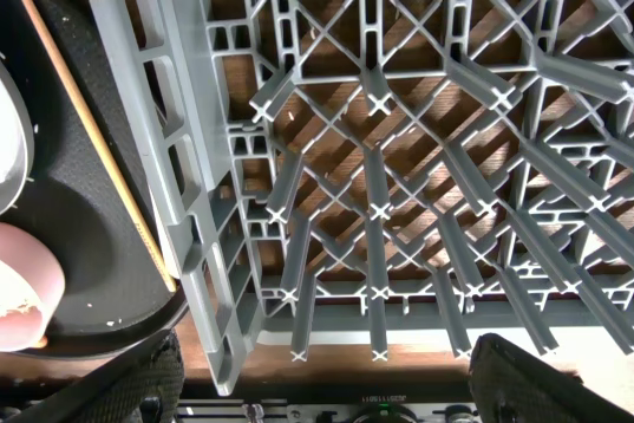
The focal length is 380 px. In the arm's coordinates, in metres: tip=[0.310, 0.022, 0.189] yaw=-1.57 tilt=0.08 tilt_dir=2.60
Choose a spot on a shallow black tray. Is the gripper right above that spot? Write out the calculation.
Shallow black tray: pixel (69, 212)
Where the gripper would land: (339, 136)
Gap right in the picture ≈ -0.222 m
Gap up in the picture ≈ -0.072 m
Picture right, in the arm's axes = (cos(yaw), sin(yaw)) = (cos(-1.57), sin(-1.57)) = (0.001, -1.000)
Picture up, in the arm's axes = (-sin(yaw), cos(yaw)) = (1.000, 0.001)
Move = gap right × picture right + gap up × picture up = -0.222 × (0.001, -1.000) + (-0.072) × (1.000, 0.001) = (-0.072, 0.222) m
Target = tip + move = (0.310, 0.022) + (-0.072, 0.222) = (0.238, 0.244) m
Length of the move = √((-0.072)² + 0.222²) = 0.233 m
Lined up (within 0.02 m)? 0.233 ≥ 0.02, so no
